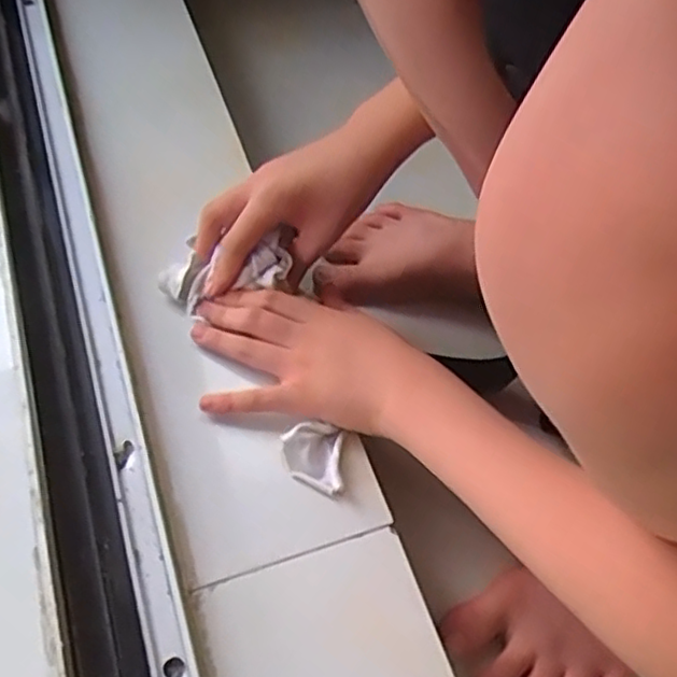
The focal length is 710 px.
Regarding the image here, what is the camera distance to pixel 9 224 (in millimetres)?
449

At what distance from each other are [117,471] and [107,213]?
0.205 metres

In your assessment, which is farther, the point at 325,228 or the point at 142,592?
the point at 325,228

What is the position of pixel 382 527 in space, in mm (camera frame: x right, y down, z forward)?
(25, 107, 397)

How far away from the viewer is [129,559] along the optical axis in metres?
0.358

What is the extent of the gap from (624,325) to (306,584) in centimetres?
28.8

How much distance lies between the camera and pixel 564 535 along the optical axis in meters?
0.324

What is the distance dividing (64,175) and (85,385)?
0.583 feet

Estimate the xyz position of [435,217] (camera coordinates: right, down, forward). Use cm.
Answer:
(7.8, -9.8, 57.4)

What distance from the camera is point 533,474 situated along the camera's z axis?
13.74 inches

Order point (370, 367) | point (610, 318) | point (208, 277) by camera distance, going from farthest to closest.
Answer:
1. point (208, 277)
2. point (370, 367)
3. point (610, 318)

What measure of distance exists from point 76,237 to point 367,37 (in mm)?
459

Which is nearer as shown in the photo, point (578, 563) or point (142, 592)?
point (578, 563)

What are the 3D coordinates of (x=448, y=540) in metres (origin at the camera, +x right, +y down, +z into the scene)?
(0.069, 0.128, 0.446)

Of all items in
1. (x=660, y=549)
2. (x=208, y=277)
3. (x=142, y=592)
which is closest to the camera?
(x=660, y=549)

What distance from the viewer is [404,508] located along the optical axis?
17.47 inches

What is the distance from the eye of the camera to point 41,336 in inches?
16.41

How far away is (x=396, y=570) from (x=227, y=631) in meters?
0.096

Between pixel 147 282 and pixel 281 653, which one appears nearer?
pixel 281 653

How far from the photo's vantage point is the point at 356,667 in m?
0.360

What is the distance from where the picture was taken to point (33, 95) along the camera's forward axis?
54.2 centimetres

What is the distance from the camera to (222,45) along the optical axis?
64.9 cm

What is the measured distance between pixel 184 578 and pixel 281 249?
0.204m
